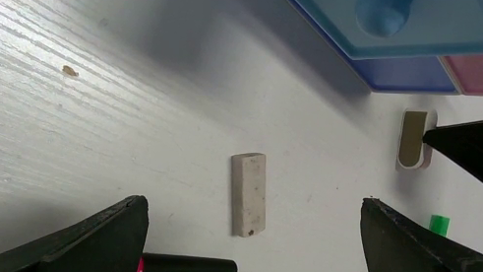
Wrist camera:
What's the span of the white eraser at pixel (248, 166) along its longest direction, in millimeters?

54 millimeters

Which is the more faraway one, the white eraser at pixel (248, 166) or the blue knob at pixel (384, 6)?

The white eraser

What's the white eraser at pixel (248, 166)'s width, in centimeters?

2.2 centimeters

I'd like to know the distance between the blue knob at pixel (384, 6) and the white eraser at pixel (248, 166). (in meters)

0.139 meters

